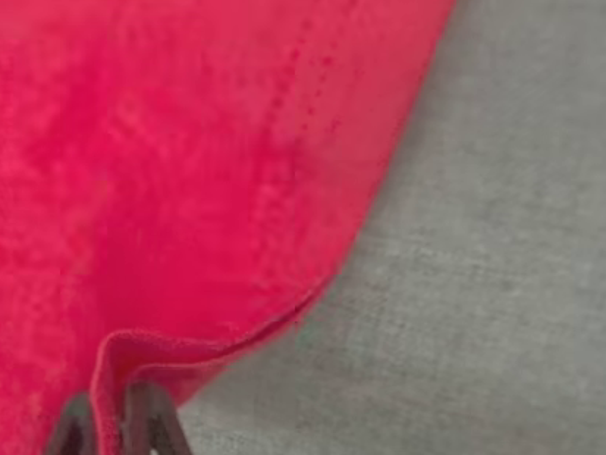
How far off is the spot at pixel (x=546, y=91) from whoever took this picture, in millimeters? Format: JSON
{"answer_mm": 108}
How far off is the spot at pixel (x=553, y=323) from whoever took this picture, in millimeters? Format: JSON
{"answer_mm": 114}
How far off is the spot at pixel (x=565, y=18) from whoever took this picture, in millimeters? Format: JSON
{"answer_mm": 106}
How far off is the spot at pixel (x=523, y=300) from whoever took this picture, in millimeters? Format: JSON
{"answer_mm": 115}
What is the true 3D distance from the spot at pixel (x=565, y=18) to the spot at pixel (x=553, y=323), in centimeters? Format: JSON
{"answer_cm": 4.1}
